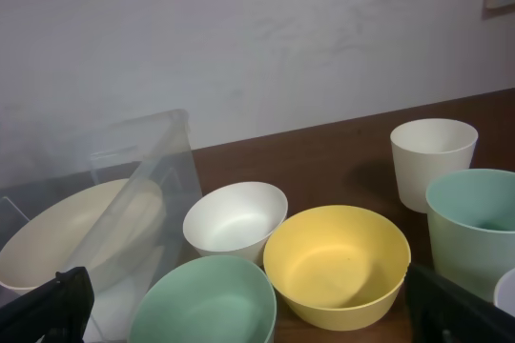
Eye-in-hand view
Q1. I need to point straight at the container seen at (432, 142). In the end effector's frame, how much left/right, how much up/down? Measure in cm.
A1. 21.3 cm right, then 4.3 cm down

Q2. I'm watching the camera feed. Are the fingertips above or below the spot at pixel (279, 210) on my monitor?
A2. Below

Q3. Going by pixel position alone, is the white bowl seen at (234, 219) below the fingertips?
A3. No

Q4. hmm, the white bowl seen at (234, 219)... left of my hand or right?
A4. Left

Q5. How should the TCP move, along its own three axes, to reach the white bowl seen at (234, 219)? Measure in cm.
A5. 1.0 cm left, then 15.4 cm down, then 26.8 cm forward

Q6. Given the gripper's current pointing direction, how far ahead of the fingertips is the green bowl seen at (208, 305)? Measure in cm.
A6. 14.4 cm

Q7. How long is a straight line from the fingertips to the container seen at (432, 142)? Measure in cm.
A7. 33.6 cm

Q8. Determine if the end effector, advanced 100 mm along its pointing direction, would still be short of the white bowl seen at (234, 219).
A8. Yes

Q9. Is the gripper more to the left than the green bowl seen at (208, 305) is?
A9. No

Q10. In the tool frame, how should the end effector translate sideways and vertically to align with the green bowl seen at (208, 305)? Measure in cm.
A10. 3.2 cm left, then 17.0 cm down

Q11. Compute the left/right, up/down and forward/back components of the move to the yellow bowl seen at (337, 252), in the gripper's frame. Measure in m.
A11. 0.098 m right, then 0.136 m down, then 0.182 m forward

